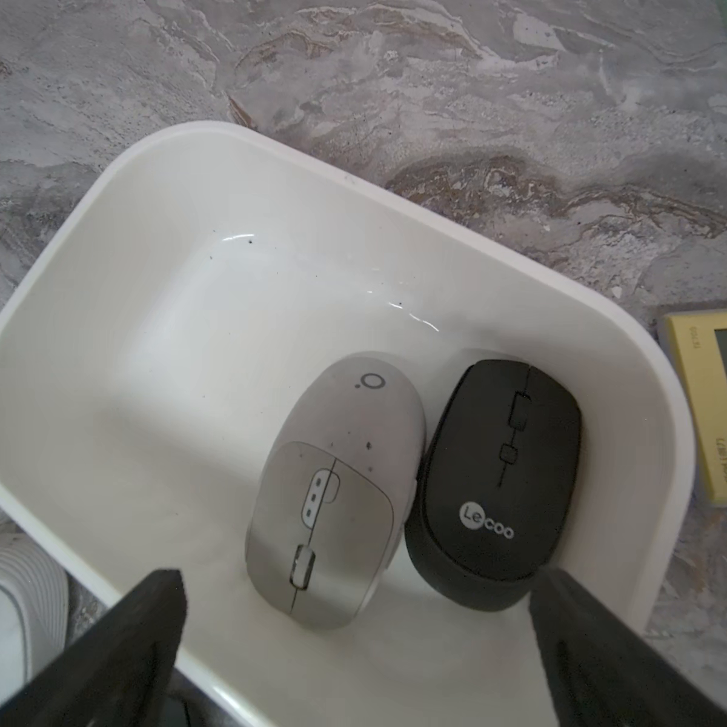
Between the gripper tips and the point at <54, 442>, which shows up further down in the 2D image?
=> the gripper tips
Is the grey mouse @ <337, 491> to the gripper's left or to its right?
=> left
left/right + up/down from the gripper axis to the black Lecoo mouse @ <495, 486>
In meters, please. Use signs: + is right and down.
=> [0.053, 0.027]
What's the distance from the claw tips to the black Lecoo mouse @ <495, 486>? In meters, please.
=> 0.085
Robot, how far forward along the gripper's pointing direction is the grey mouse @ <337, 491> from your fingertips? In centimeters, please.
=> 5.9
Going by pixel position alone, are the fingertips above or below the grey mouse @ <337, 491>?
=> below
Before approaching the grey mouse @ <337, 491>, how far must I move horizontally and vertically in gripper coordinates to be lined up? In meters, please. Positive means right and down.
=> [-0.010, 0.028]
